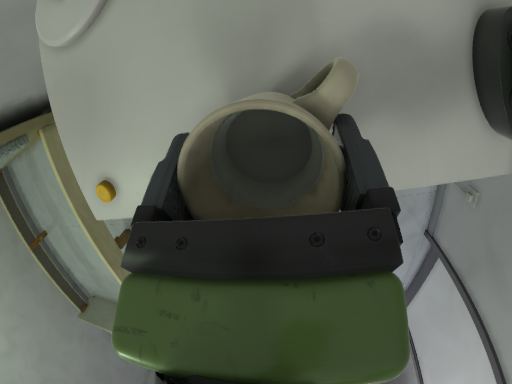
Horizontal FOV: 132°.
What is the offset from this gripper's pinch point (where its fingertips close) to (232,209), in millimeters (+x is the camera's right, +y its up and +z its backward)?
(-19, -38, -11)

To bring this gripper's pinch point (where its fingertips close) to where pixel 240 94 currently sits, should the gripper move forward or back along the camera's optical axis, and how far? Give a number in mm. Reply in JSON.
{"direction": "forward", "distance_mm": 69}

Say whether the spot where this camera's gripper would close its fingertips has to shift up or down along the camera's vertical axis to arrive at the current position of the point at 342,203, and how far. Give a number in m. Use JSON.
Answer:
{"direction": "down", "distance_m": 0.032}

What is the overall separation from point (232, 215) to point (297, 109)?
0.08 meters

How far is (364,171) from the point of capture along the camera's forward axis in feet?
0.26

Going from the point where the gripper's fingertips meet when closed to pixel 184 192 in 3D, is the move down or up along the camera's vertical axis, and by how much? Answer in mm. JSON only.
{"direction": "down", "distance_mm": 27}

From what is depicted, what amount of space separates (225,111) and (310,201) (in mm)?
76

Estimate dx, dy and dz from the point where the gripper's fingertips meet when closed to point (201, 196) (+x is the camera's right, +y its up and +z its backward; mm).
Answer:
(-35, -29, 8)

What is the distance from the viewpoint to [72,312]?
1.99 meters

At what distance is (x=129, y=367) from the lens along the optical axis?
260.8 cm

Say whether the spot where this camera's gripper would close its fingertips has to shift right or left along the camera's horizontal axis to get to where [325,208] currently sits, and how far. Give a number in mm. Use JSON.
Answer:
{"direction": "right", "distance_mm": 31}

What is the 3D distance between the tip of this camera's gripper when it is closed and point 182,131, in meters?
0.13

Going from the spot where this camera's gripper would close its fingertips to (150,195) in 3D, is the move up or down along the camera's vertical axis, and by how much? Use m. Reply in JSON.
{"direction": "down", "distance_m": 0.029}

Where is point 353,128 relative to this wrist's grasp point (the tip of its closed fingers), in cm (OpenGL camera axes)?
(4.2, 0.3, 3.2)

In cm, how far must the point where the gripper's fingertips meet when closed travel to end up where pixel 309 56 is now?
11.5

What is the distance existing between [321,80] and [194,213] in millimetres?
110

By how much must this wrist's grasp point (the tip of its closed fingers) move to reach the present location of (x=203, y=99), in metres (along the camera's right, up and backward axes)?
(-0.057, 0.065, -0.074)

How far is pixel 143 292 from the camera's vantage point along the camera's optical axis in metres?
0.06

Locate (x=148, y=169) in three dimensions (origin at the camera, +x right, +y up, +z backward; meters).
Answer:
(-0.131, 0.027, -0.249)

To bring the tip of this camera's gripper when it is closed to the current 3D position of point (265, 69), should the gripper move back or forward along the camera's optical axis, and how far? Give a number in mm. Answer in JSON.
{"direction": "forward", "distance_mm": 55}
